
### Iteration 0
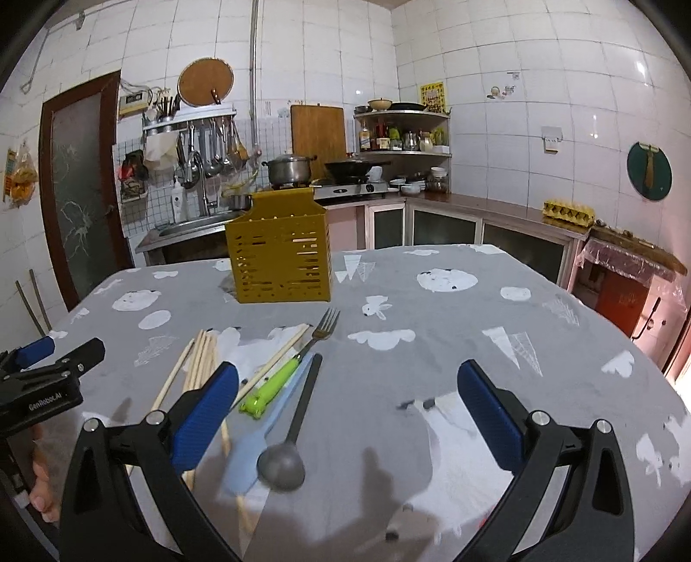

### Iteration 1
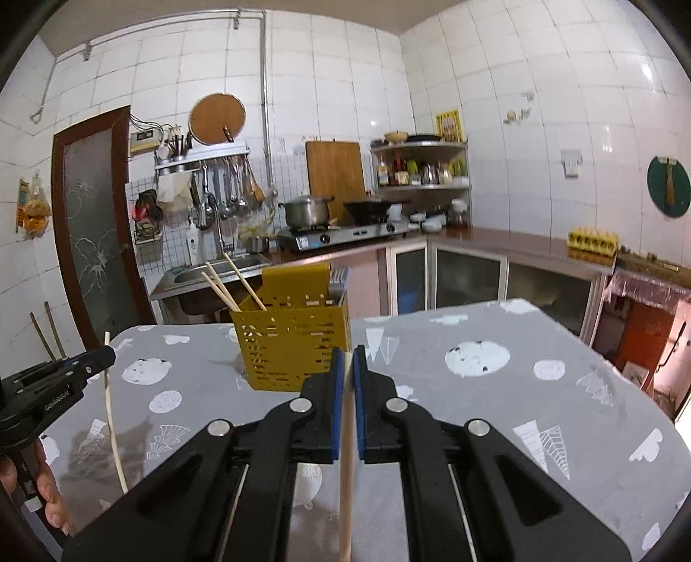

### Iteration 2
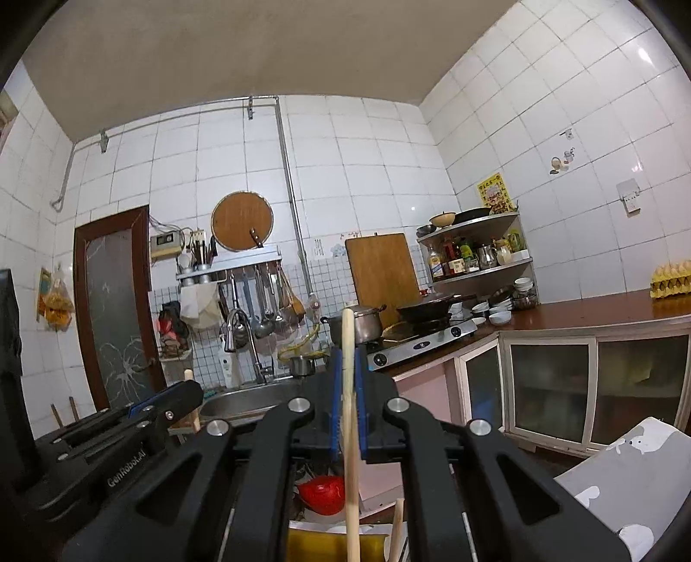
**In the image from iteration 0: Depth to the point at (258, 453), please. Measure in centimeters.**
17.1

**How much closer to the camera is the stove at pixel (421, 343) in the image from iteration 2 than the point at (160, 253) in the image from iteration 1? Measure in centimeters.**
21.3

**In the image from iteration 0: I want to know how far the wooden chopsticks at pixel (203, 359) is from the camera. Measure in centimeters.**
27.3

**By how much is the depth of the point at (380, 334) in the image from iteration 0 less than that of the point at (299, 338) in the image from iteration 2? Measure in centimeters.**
110.5

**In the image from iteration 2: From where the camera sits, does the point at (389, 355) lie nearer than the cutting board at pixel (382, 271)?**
Yep

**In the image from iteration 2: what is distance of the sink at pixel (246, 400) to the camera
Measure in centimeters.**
101.6

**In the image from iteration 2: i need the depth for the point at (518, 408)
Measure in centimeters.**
110.4

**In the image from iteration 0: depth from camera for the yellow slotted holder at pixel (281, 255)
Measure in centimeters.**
37.9

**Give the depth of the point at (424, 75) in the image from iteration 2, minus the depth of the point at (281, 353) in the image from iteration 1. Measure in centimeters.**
132.8

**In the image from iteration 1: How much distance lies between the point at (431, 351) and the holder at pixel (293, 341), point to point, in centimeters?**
22.7

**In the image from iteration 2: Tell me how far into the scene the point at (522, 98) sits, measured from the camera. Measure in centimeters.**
114.0

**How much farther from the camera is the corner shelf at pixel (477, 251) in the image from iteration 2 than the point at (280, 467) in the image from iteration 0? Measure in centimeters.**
146.7

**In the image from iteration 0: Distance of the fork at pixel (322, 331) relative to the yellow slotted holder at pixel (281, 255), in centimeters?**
13.0

